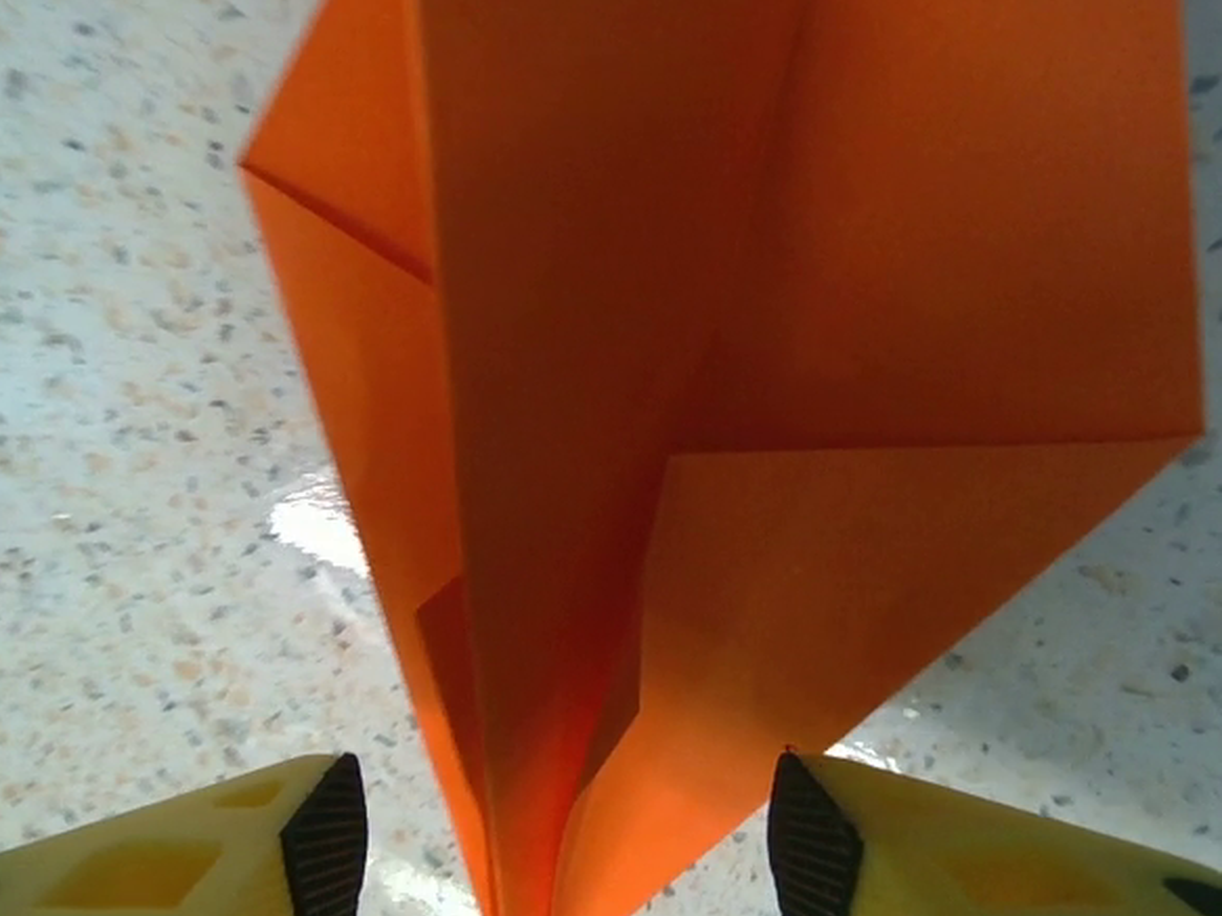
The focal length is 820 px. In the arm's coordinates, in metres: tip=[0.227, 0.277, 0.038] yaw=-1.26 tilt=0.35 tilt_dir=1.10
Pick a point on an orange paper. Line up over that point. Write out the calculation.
Orange paper: pixel (745, 315)
Spot straight below the gripper: (615, 684)
Offset right in the picture ≈ 0.018 m
Offset up in the picture ≈ 0.053 m
Picture right, in the arm's axes = (cos(yaw), sin(yaw)) = (cos(-1.26), sin(-1.26)) = (0.306, -0.952)
Picture up, in the arm's axes = (-sin(yaw), cos(yaw)) = (0.952, 0.306)
Move = offset right * picture right + offset up * picture up = 0.018 * (0.306, -0.952) + 0.053 * (0.952, 0.306) = (0.056, -0.001) m
New position = tip + move = (0.227, 0.277) + (0.056, -0.001) = (0.283, 0.276) m
Distance to move = sqrt(0.056^2 + (-0.001)^2) = 0.056 m
Lined up before moving (within 0.02 m)? 0.056 >= 0.02, so no
